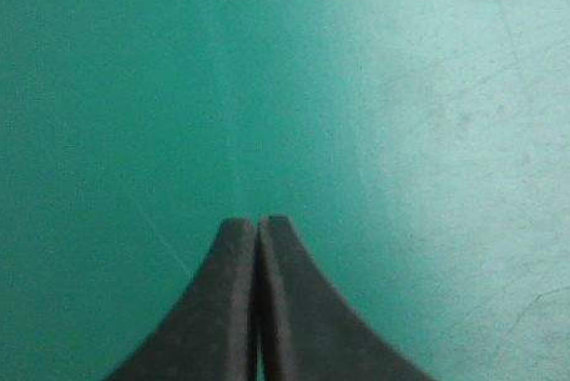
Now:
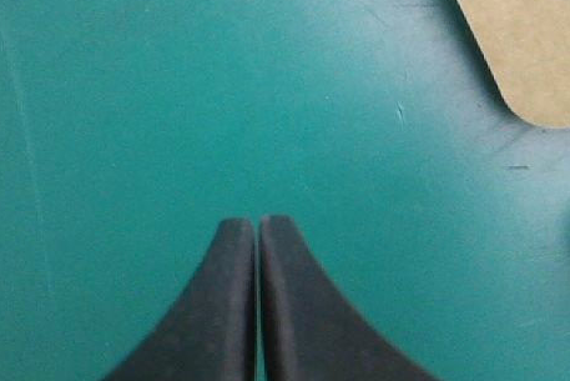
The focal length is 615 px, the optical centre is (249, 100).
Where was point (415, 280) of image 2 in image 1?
out of view
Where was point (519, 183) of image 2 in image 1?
out of view
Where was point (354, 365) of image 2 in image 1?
on the gripper
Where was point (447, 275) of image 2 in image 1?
out of view
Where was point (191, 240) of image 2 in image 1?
out of view
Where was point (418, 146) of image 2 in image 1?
out of view
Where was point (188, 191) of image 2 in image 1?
out of view
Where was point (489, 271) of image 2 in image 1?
out of view
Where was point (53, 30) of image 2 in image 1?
hidden
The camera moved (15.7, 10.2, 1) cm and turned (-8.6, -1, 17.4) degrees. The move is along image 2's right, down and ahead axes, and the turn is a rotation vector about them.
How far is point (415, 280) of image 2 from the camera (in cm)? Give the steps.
Same point in image 1: out of view, so can't triangulate
Estimated depth ≈ 26.7 cm
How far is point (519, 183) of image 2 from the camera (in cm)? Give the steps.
Same point in image 1: out of view, so can't triangulate
Estimated depth ≈ 25.5 cm
